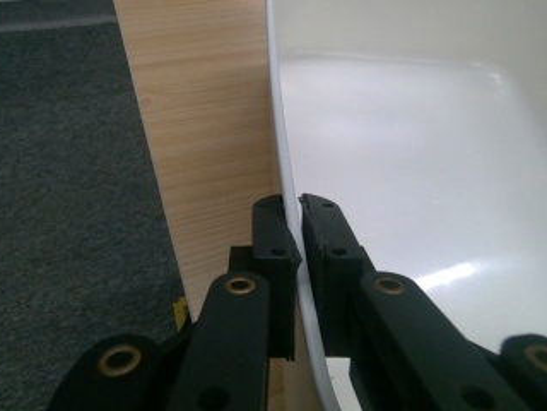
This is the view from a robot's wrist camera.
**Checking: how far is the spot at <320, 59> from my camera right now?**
About 25.8 cm.

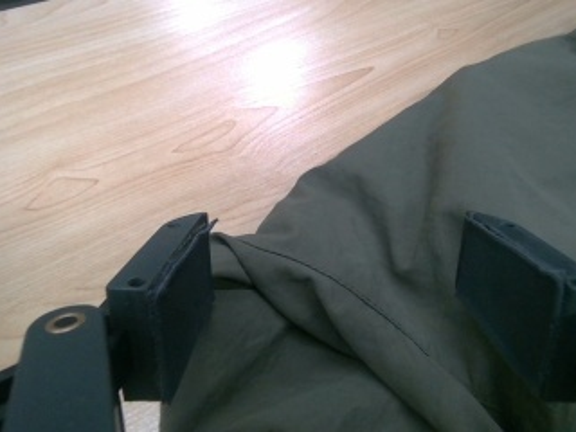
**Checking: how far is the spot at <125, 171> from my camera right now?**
About 18.6 cm.

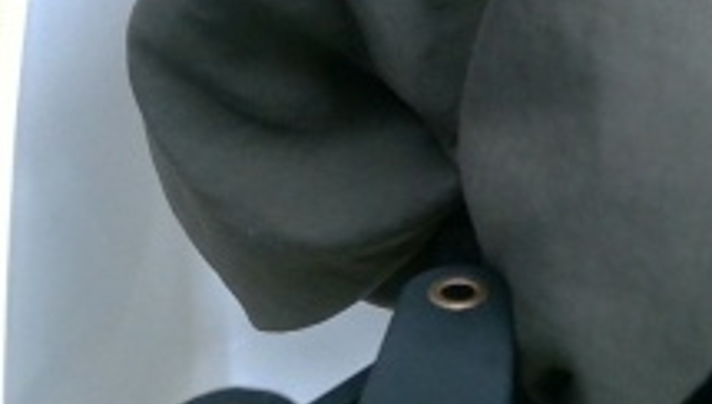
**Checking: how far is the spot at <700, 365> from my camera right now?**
About 6.4 cm.

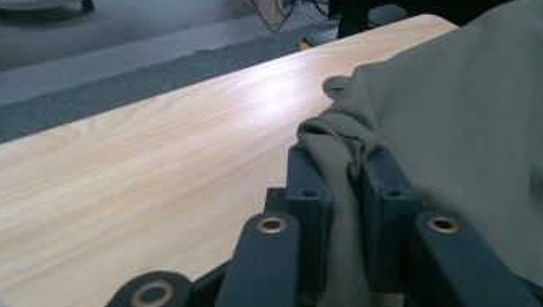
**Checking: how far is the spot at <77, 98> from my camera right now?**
About 126.1 cm.

